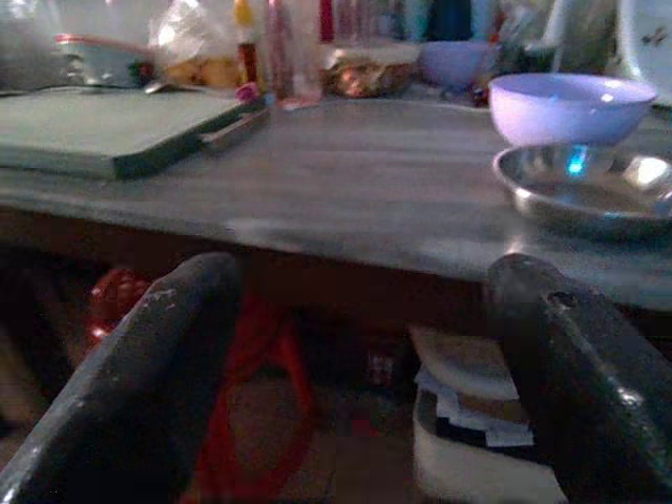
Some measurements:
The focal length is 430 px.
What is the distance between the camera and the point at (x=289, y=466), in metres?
about 0.800 m
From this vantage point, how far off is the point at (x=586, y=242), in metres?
about 0.281 m
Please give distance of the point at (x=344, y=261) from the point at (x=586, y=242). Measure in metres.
about 0.160 m
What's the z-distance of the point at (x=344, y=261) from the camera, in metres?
about 0.288 m
